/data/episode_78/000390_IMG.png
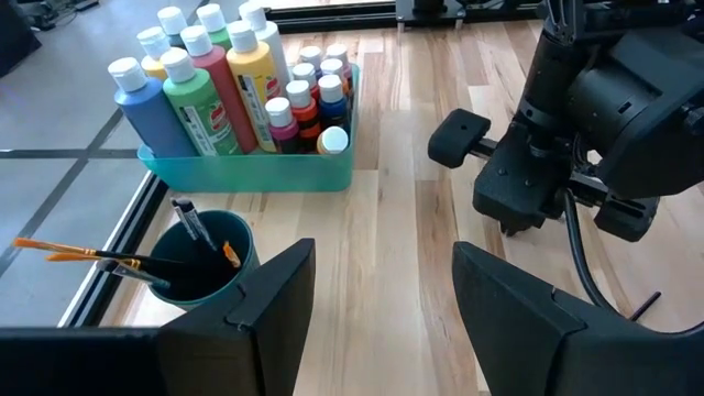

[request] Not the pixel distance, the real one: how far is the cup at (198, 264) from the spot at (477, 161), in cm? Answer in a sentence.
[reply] Going straight from the cup at (198, 264) to the spot at (477, 161) covers 33.8 cm.
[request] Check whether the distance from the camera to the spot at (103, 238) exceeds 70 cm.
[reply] yes
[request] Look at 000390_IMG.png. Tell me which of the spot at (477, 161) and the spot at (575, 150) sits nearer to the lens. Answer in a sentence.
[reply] Out of the spot at (477, 161) and the spot at (575, 150), closest to the camera is the spot at (575, 150).
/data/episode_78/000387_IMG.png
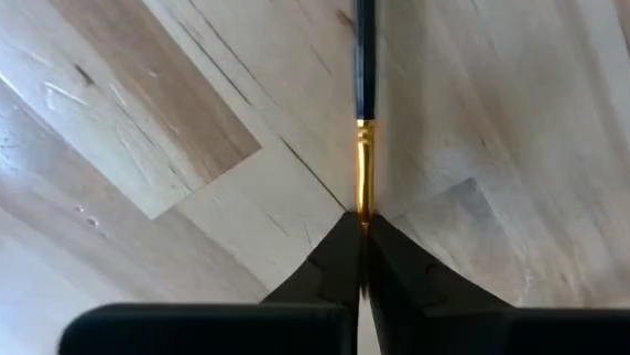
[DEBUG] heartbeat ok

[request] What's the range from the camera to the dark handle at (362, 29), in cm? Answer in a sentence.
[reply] The camera sees the dark handle at (362, 29) at a depth of 7.3 cm.
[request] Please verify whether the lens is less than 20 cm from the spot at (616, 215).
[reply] yes
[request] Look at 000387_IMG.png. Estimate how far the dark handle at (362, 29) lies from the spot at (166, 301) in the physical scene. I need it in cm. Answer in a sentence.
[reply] The Euclidean distance from the spot at (166, 301) to the dark handle at (362, 29) measures 10.0 cm.
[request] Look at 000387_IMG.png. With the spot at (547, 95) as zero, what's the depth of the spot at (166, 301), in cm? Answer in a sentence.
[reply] The camera's distance to the spot at (166, 301) is greater than its distance to the spot at (547, 95) by 3.8 cm.
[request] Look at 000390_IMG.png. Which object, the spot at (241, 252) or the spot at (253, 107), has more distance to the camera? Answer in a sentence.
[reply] From the camera's viewpoint, the farther of the spot at (241, 252) and the spot at (253, 107) is the spot at (253, 107).
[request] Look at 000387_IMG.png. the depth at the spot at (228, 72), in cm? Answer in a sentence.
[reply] The estimated depth of the spot at (228, 72) from the camera is 7.9 cm.
